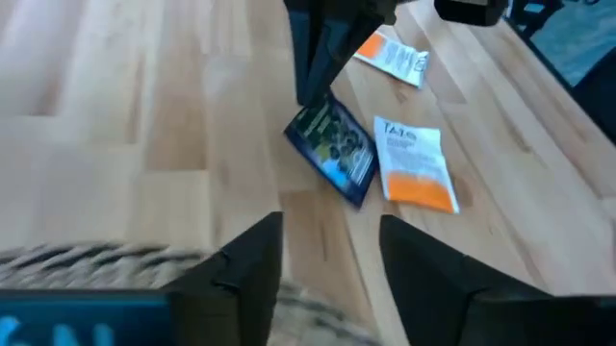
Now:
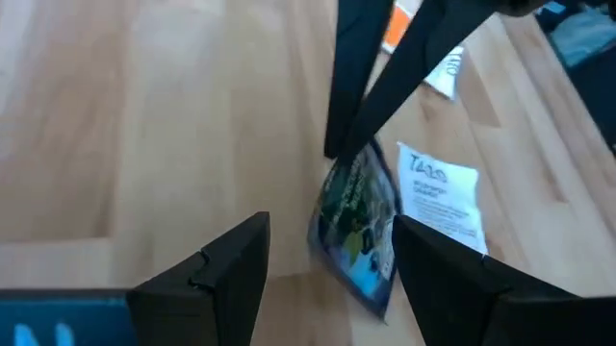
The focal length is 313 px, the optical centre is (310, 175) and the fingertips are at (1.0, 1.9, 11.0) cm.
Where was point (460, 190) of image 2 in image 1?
[427, 144]
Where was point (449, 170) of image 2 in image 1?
[417, 131]
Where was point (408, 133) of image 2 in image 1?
[383, 110]
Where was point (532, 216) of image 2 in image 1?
[496, 161]
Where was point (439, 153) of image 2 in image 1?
[409, 121]
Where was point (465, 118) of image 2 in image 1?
[433, 99]
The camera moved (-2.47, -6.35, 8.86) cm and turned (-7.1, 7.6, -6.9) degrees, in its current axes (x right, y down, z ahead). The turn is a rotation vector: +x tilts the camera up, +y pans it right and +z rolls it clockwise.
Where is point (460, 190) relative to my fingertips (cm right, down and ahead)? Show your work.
Same point in image 1: (427, 144)
Lens distortion: small
With the camera's turn undone = (427, 144) rotated by (7.1, -7.6, 6.9) degrees = (388, 118)
Disparity in x = 388 − 460 = -72 px
Pixels from centre = 388 − 310 = 78 px
Depth = (focal length × move right − pixels from centre × move ahead) ÷ disparity = (313 × (-2.47) − 78 × 8.86) ÷ (-72) = (-773.11 − 691.08) ÷ (-72) = -1464.19 ÷ (-72) = 20.3 cm
Right of the camera = (x − centre x) × depth ÷ focal length = (460 − 310) × 20.3 ÷ 313 = 9.7 cm
Down from the camera = (y − centre y) × depth ÷ focal length = (190 − 175) × 20.3 ÷ 313 = 1.0 cm
From the fingertips = (right, down, depth) − fingertips = (9.7, 1.0, 20.3) − (1.0, 1.9, 11.0) = (8.7, -0.9, 9.3) cm
Is that point where the fingertips would close? no
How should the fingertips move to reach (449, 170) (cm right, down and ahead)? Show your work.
Same point in image 1: (417, 131)
Lens distortion: small
With the camera's turn undone = (417, 131) rotated by (7.1, -7.6, 6.9) degrees = (381, 104)
Disparity in x = 381 − 449 = -68 px
Pixels from centre = 381 − 310 = 71 px
Depth = (focal length × move right − pixels from centre × move ahead) ÷ disparity = (313 × (-2.47) − 71 × 8.86) ÷ (-68) = (-773.11 − 629.06) ÷ (-68) = -1402.17 ÷ (-68) = 20.6 cm
Right of the camera = (x − centre x) × depth ÷ focal length = (449 − 310) × 20.6 ÷ 313 = 9.1 cm
Down from the camera = (y − centre y) × depth ÷ focal length = (170 − 175) × 20.6 ÷ 313 = -0.3 cm
From the fingertips = (right, down, depth) − fingertips = (9.1, -0.3, 20.6) − (1.0, 1.9, 11.0) = (8.1, -2.2, 9.6) cm
Is that point where the fingertips would close? no
